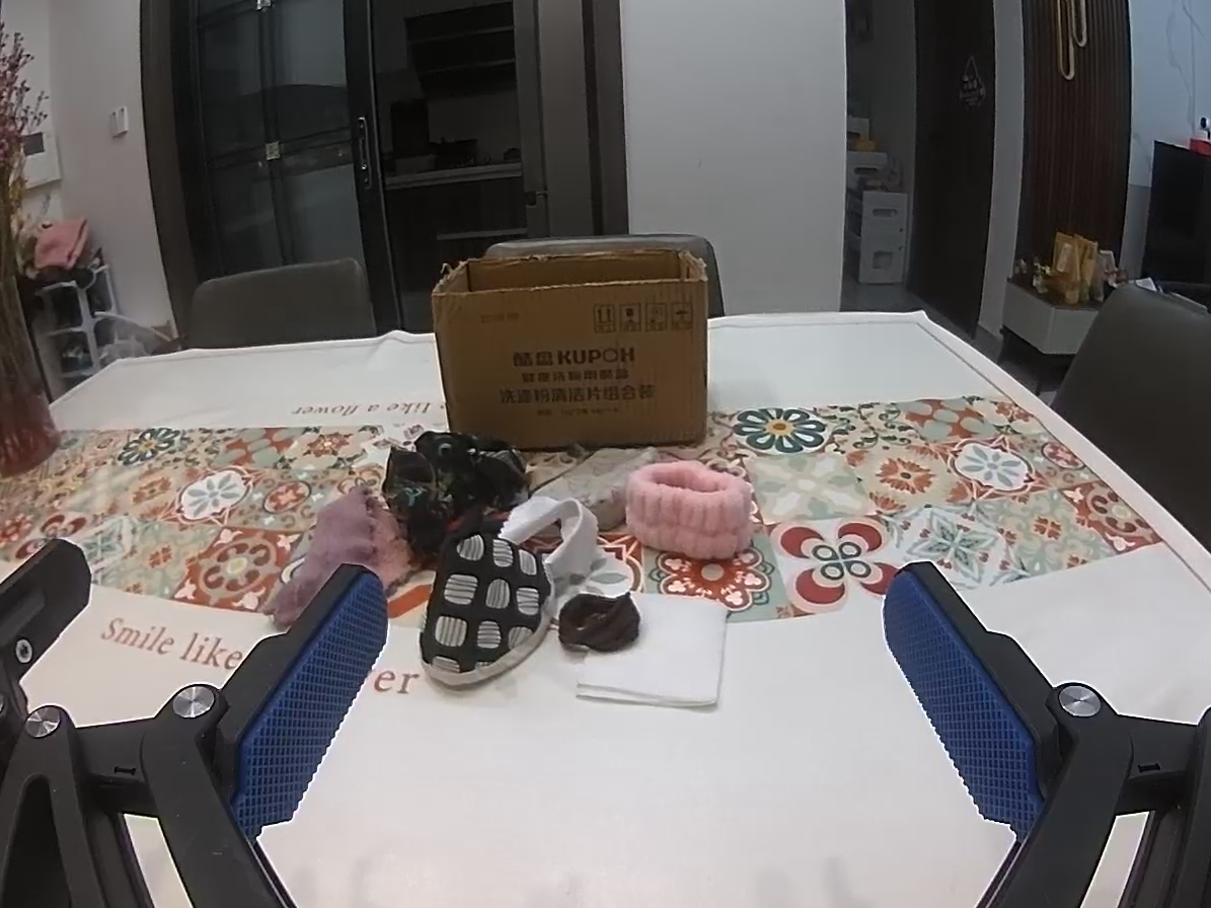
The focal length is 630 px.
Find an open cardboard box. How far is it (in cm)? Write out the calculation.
Position in the image: (569, 355)
Opposite edges: (436, 346), (707, 346)
Apparent size = 707 - 436 = 271 px
Actual size ≈ 23.2 cm
Depth = focal length * actual size / apparent size = 630 * 23.2 / 271 = 53.9 cm
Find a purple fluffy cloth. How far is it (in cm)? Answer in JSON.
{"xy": [341, 547], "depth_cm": 39.5}
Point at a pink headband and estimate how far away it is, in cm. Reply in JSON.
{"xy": [691, 499], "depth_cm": 40.6}
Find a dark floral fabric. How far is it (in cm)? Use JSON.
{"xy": [452, 476], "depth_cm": 47.0}
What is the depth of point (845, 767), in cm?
25.9
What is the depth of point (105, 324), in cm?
157.9
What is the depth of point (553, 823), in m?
0.242
